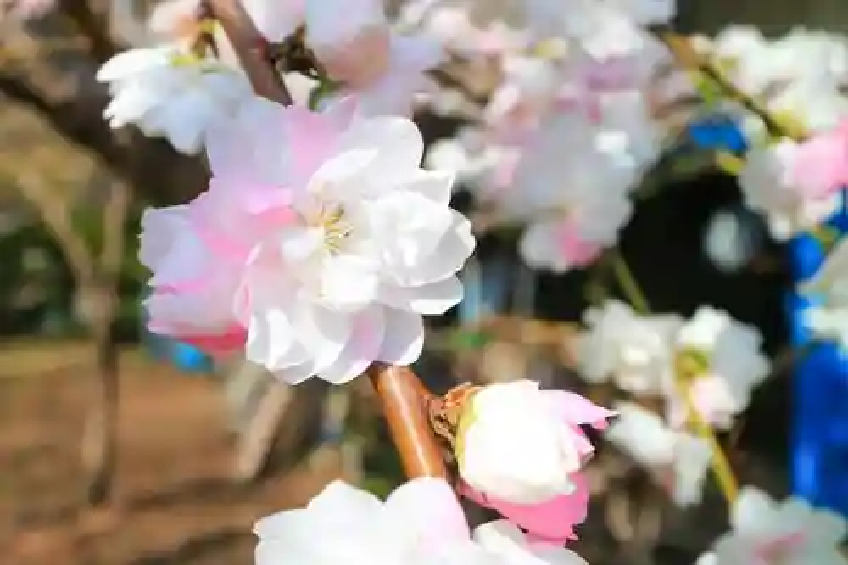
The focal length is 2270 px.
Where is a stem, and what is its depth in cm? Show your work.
Location: (686, 392)
Edges: (614, 253), (733, 501)
Apparent span = sqrt((733 - 614)^2 + (501 - 253)^2) = 275 px
Physical span: about 6.2 cm
Depth = focal length * physical span / apparent span = 2270 * 6.2 / 275 = 51.2 cm
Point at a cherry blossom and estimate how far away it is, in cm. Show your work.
Location: (311, 245)
Edges: (151, 268), (467, 221)
Apparent span = sqrt((467 - 151)^2 + (268 - 221)^2) = 319 px
Physical span: about 4.5 cm
Depth = focal length * physical span / apparent span = 2270 * 4.5 / 319 = 32.0 cm
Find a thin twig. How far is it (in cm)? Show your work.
Location: (723, 82)
Edges: (657, 31), (801, 139)
Apparent span = sqrt((801 - 657)^2 + (139 - 31)^2) = 180 px
Physical span: about 3.9 cm
Depth = focal length * physical span / apparent span = 2270 * 3.9 / 180 = 49.2 cm
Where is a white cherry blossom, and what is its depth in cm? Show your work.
Location: (172, 94)
Edges: (97, 78), (251, 97)
Apparent span = sqrt((251 - 97)^2 + (97 - 78)^2) = 155 px
Physical span: about 2.5 cm
Depth = focal length * physical span / apparent span = 2270 * 2.5 / 155 = 36.6 cm
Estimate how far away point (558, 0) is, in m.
0.470
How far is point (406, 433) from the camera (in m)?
0.306
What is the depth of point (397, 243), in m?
0.323
